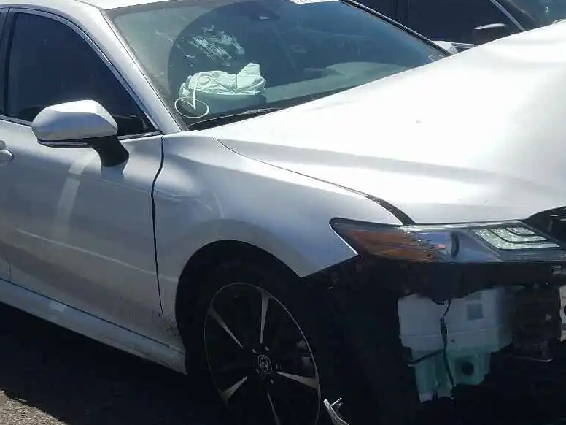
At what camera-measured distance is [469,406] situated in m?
2.88

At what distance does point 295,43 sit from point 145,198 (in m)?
1.08

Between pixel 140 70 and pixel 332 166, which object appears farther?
pixel 140 70

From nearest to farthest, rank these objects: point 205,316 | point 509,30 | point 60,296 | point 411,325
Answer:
point 411,325
point 205,316
point 60,296
point 509,30

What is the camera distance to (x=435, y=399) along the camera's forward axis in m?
2.87

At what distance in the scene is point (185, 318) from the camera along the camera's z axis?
11.7 feet

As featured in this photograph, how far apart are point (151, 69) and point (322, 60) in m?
0.75

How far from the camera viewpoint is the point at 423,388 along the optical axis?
2.86 metres

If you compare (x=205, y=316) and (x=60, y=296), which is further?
(x=60, y=296)

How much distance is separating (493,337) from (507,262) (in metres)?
0.22

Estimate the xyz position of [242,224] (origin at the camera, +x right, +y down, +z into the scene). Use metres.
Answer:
(-0.13, 0.04, 3.20)

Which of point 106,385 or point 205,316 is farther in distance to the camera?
point 106,385

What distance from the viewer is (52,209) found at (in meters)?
4.11

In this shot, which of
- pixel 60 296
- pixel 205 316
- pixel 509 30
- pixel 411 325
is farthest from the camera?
pixel 509 30

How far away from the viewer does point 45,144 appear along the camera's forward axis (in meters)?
3.77

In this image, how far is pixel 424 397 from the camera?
2.86m

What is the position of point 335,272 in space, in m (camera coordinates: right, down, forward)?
(0.15, 0.18, 2.93)

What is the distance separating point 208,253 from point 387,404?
2.79ft

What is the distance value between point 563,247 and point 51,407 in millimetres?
2386

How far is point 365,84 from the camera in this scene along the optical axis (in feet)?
13.2

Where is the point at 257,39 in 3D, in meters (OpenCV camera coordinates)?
(-0.10, -0.72, 4.19)

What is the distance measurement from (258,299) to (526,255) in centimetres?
92

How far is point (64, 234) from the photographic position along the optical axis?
4.06 metres
